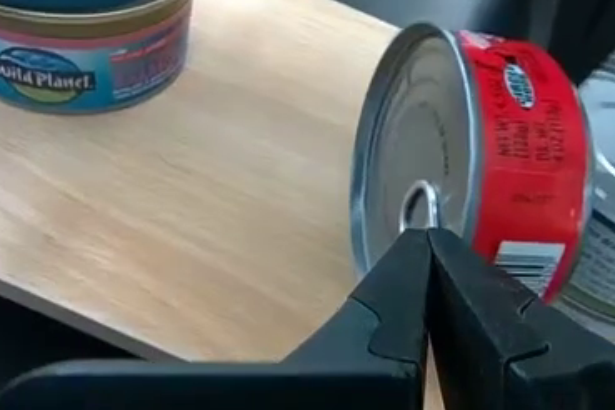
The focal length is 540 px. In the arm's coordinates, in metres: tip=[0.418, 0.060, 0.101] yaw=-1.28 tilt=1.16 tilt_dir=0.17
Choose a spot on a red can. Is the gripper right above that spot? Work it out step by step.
Red can: pixel (472, 132)
Going straight down, the gripper lands at: (362, 379)
Error right in the image: about 0.003 m
Error up in the image: about 0.017 m
Image right, in the arm's axes = (cos(yaw), sin(yaw)) = (cos(-1.28), sin(-1.28)) = (0.287, -0.958)
Image up, in the arm's axes = (-sin(yaw), cos(yaw)) = (0.958, 0.287)
Move = error right * image right + error up * image up = 0.003 * (0.287, -0.958) + 0.017 * (0.958, 0.287) = (0.017, 0.002) m
New position = tip + move = (0.418, 0.060) + (0.017, 0.002) = (0.435, 0.062) m
Length of the move = sqrt(0.017^2 + 0.002^2) = 0.017 m
Lined up (within 0.02 m)? 0.017 < 0.02, so yes
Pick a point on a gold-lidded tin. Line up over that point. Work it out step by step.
Gold-lidded tin: pixel (57, 62)
Going straight down, the gripper lands at: (362, 379)
Error right in the image: about -0.102 m
Error up in the image: about 0.068 m
Image right, in the arm's axes = (cos(yaw), sin(yaw)) = (cos(-1.28), sin(-1.28)) = (0.287, -0.958)
Image up, in the arm's axes = (-sin(yaw), cos(yaw)) = (0.958, 0.287)
Move = error right * image right + error up * image up = -0.102 * (0.287, -0.958) + 0.068 * (0.958, 0.287) = (0.036, 0.117) m
New position = tip + move = (0.418, 0.060) + (0.036, 0.117) = (0.454, 0.177) m
Length of the move = sqrt(0.036^2 + 0.117^2) = 0.122 m
Lined up to begin with (within 0.02 m)? 0.122 >= 0.02, so no
